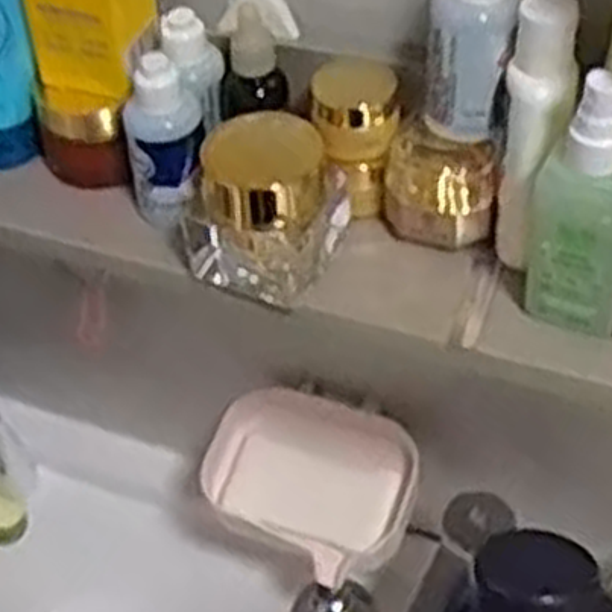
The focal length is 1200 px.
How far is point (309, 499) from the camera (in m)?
0.76
